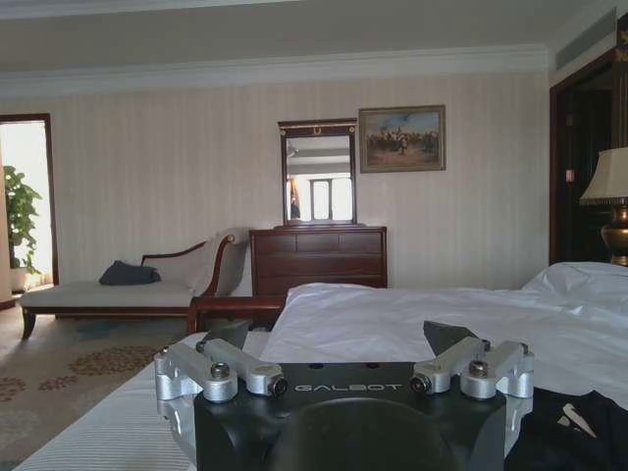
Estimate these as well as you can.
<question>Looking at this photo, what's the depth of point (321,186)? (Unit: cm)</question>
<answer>It's 360.5 cm away.</answer>
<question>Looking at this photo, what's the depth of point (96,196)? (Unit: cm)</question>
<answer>It's 377.3 cm away.</answer>
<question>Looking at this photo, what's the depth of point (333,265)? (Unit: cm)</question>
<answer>It's 320.4 cm away.</answer>
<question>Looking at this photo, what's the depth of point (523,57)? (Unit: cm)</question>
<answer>It's 345.9 cm away.</answer>
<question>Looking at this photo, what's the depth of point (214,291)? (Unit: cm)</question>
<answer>It's 302.3 cm away.</answer>
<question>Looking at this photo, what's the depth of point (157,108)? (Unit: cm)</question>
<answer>It's 369.1 cm away.</answer>
